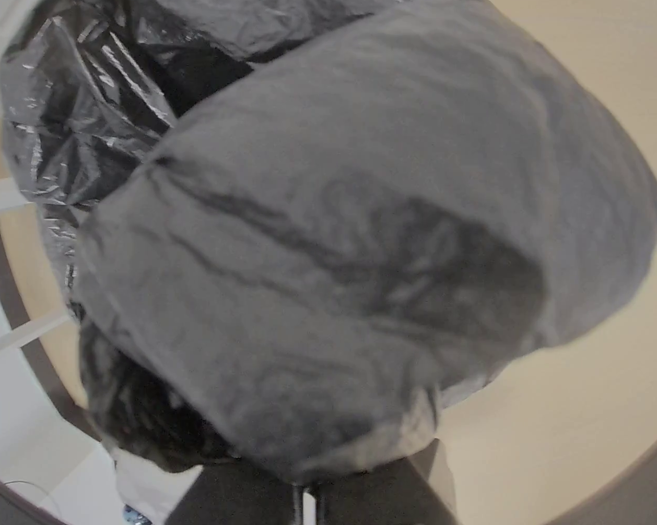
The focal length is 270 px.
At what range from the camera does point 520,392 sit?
0.386 meters

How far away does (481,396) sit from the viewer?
396 millimetres

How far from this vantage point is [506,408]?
402 mm

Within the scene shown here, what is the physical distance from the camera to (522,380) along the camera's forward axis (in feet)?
1.232

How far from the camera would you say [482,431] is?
1.390ft
